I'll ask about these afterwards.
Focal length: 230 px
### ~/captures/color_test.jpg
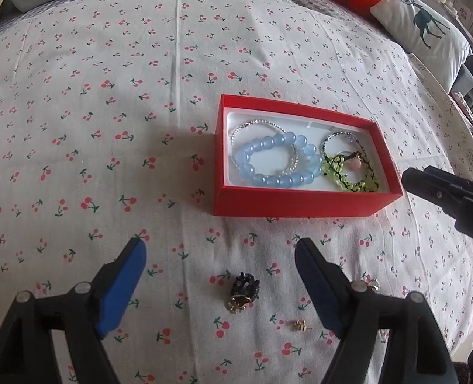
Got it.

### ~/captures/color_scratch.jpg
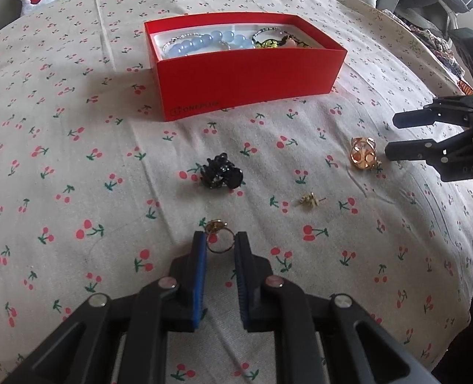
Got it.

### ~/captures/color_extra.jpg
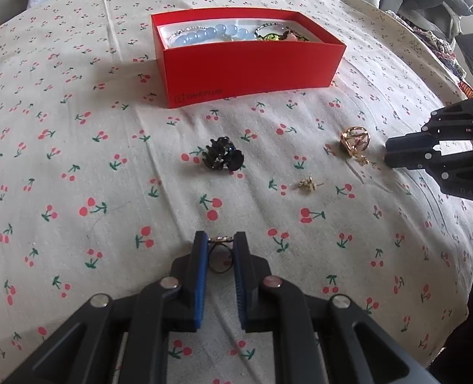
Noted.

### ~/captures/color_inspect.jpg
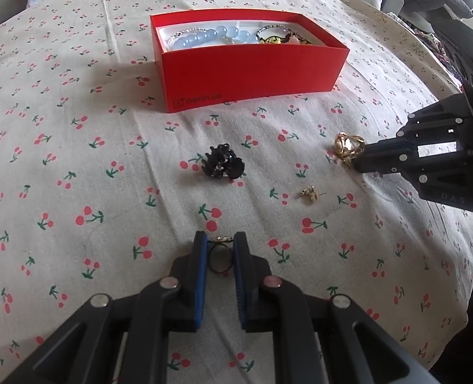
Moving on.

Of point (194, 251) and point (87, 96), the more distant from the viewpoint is point (87, 96).
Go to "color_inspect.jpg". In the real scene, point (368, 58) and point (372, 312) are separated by 390 millimetres, point to point.
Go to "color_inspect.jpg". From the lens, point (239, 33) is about 177 millimetres away.
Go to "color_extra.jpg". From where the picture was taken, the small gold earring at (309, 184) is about 158 millimetres away.
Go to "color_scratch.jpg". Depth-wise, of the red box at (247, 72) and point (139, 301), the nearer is point (139, 301).
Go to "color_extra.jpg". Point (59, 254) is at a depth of 104 millimetres.
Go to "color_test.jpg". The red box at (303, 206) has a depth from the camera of 183 millimetres.
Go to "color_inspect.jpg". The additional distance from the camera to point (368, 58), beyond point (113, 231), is 182 millimetres.
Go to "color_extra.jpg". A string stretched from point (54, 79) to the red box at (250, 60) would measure 210 millimetres.
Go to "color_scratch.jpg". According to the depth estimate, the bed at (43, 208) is 111 millimetres from the camera.
